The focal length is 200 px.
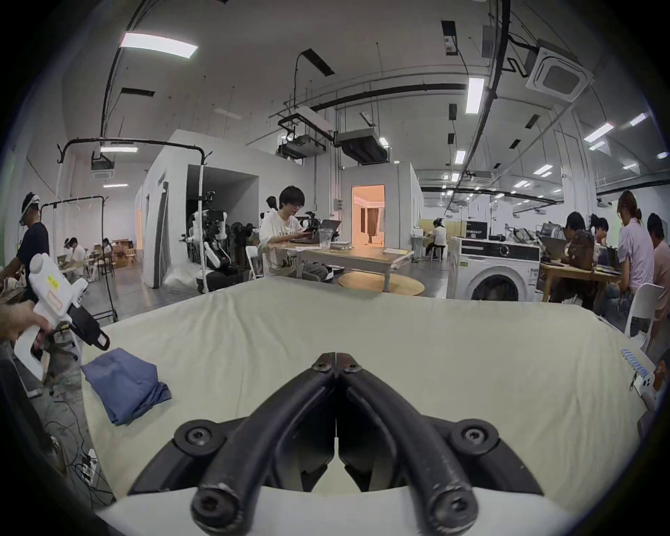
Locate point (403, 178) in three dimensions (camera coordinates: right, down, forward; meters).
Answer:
(2.117, -2.777, 5.542)

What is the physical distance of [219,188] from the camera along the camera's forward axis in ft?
15.844

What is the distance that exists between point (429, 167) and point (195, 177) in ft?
26.668

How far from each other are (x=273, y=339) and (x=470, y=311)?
0.742 metres

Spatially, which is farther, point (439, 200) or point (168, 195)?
point (439, 200)

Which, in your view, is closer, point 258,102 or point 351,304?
point 351,304

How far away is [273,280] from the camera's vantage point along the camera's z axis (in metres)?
1.140

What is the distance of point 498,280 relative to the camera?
0.971 m

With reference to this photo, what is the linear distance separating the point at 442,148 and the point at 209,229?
815.1 centimetres

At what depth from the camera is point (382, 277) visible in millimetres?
1934

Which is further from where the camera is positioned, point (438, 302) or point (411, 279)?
point (411, 279)

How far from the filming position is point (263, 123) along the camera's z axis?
528.9 centimetres

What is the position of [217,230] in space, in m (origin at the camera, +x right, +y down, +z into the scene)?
(-1.791, -0.575, 2.649)

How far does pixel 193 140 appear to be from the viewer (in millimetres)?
2863

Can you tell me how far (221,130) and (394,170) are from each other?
18.708ft

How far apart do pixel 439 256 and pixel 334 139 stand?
4633 mm

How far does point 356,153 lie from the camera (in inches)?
198.41

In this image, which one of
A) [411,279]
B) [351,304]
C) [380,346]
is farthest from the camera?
[411,279]

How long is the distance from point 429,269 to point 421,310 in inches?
170.84

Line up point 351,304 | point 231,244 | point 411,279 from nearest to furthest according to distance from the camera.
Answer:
point 351,304 → point 411,279 → point 231,244

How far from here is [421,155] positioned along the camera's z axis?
264.68 inches

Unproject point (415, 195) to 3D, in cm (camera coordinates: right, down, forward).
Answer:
(276.4, -247.6, 616.0)

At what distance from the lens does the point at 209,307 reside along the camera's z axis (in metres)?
0.677
